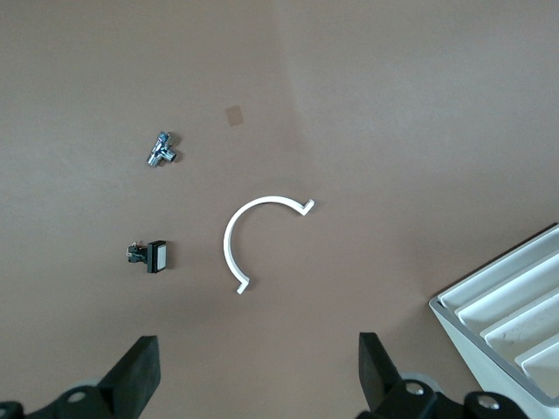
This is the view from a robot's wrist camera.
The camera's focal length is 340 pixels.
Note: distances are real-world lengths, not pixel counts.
> What's the as-the-crow-flies distance from pixel 362,87 to pixel 382,85? Reply in plain English.
Around 33 millimetres.
> Say the depth of pixel 280,236. Reply in plain English.
Around 579 millimetres.
> So how far away from us is pixel 382,85 in this picture? Reply in plain English.
549 millimetres, roughly.
> Compute the norm of the vector from pixel 280,236 to pixel 399,243. Reply in plain English.
They're about 204 millimetres apart.
> does pixel 272,220 sit further than 1000 millimetres away from the lens
no
> Work out how far pixel 465,156 is from the camera's viewpoint. Reply in plain English.
I'd estimate 562 millimetres.
> I need the actual distance from pixel 272,220 to pixel 465,156, not the on-screen one. Reply in plain English.
Approximately 339 millimetres.
